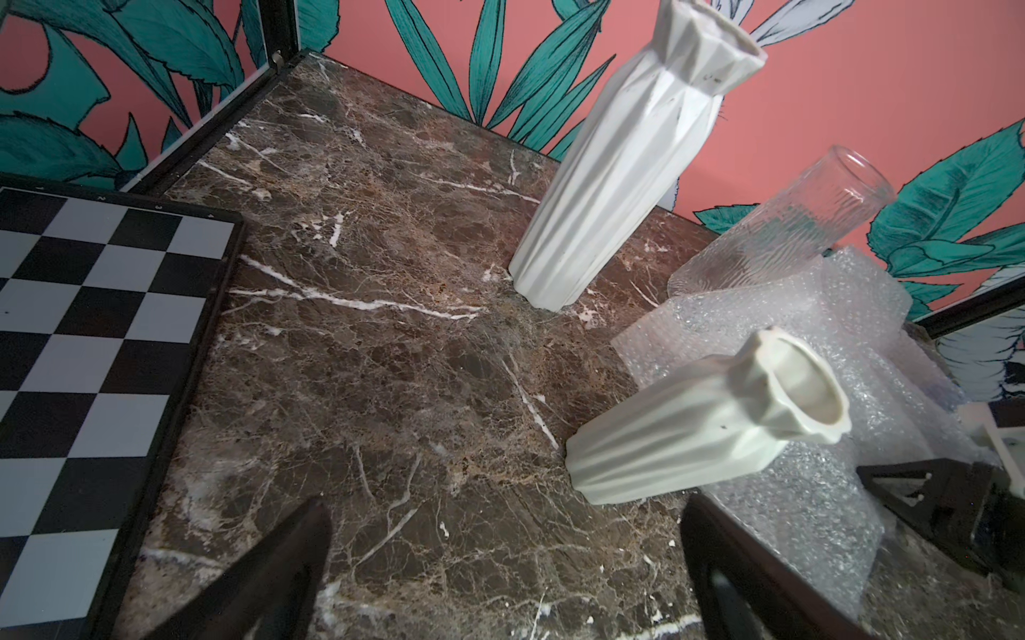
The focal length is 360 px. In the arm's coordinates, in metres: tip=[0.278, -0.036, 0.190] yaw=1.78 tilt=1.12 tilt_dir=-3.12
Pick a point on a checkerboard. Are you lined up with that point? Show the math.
Checkerboard: pixel (84, 310)
Spot straight below the gripper: (405, 556)
Error right in the image ≈ -0.210 m
Error up in the image ≈ 0.112 m
Image right, in the arm's axes = (cos(yaw), sin(yaw)) = (cos(1.78), sin(1.78)) = (-0.208, 0.978)
Image up, in the arm's axes = (-sin(yaw), cos(yaw)) = (-0.978, -0.208)
Move = error right × image right + error up × image up = -0.210 × (-0.208, 0.978) + 0.112 × (-0.978, -0.208) = (-0.066, -0.229) m
Goal = tip + move = (0.278, -0.036) + (-0.066, -0.229) = (0.212, -0.265) m
Distance to move = √((-0.066)² + (-0.229)²) = 0.238 m
Lined up (within 0.02 m)? 0.238 ≥ 0.02, so no
